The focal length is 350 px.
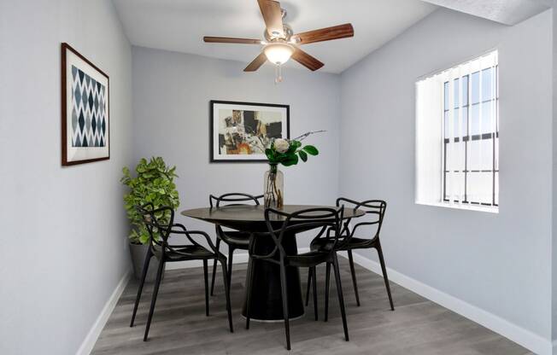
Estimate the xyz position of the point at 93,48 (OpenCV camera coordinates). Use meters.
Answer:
(-1.26, -0.88, 2.40)

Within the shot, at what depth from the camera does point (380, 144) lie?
3896mm

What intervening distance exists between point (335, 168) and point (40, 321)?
3.89 m

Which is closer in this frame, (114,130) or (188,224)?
(114,130)

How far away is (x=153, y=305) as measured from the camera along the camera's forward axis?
2377 millimetres

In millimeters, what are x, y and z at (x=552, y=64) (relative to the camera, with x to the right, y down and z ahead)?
(1648, -681, 2121)

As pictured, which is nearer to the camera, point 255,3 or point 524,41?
point 524,41

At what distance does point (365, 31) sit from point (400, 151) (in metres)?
1.23

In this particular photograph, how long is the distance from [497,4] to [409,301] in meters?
2.31

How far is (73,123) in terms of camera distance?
193cm

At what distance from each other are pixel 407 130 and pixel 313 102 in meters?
1.59

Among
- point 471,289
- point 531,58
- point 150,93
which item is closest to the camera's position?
point 531,58

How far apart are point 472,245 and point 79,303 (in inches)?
107

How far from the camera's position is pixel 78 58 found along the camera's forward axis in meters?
2.00

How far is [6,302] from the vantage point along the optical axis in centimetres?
120

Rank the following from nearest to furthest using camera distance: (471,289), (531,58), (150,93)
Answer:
(531,58)
(471,289)
(150,93)

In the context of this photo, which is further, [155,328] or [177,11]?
[177,11]

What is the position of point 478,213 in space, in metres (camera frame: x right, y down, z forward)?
(1.51, 0.27, 2.65)

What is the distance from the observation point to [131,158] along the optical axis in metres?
3.85

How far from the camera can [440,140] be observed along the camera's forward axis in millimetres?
3131

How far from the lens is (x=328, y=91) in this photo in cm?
480

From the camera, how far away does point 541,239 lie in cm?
220

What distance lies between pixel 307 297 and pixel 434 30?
2.56 metres
